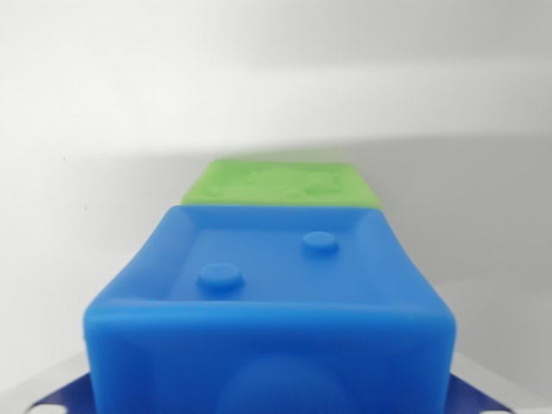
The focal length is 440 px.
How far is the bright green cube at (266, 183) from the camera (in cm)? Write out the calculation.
Physical size ≈ 5.1 cm
Edge pixels: (196, 182), (368, 185)
Size in pixels = √((368 - 196)² + (185 - 182)²) = 172 px
Distance = focal length · physical size / size in pixels = 440 · 5.1 / 172 = 13.0 cm
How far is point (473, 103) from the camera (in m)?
0.154
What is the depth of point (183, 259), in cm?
8.7
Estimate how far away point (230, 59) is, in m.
0.150
